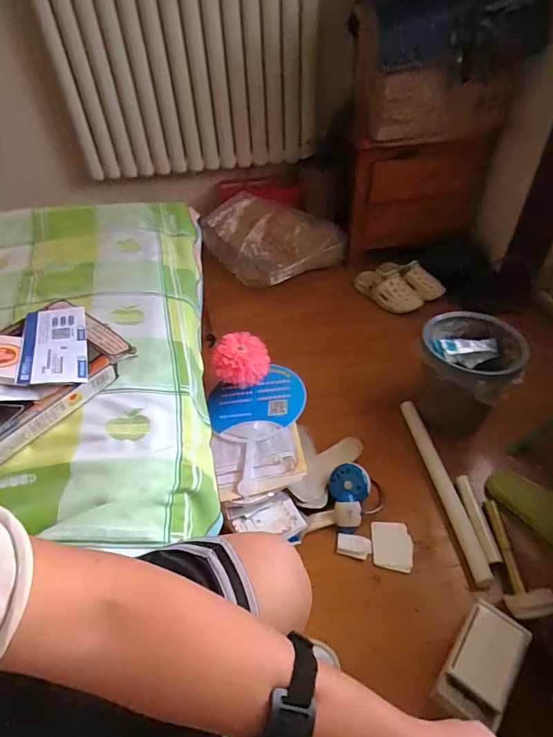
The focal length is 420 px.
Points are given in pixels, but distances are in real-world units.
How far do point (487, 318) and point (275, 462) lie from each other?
0.632 m

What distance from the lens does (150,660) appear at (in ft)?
0.901

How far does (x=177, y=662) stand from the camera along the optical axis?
27.9 centimetres

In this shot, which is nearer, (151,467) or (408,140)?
(151,467)

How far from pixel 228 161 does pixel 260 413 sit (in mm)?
1182

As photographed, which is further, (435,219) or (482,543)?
(435,219)

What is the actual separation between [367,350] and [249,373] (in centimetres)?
53.1

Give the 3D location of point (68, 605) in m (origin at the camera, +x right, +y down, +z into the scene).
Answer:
(-0.131, 0.149, 0.267)

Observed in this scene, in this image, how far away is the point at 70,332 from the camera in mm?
750

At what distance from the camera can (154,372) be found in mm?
776

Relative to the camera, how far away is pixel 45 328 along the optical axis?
751 mm

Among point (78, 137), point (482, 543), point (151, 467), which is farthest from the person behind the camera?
point (78, 137)

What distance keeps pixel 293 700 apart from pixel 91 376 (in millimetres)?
548

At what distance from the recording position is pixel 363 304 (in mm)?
1569

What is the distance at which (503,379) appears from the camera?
0.963 meters

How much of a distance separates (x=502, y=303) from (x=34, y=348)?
1.576m

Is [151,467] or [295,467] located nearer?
[151,467]

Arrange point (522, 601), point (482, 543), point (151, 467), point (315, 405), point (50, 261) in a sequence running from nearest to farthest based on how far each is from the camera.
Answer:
point (151, 467), point (522, 601), point (482, 543), point (50, 261), point (315, 405)

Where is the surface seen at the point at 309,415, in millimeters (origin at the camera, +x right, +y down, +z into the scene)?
(102, 147, 1315)

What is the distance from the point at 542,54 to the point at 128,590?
1.591m

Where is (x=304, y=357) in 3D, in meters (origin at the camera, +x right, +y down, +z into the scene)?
(0.094, -0.036, 1.419)

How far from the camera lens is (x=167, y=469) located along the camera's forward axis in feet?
2.083

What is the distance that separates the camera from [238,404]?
1.135m
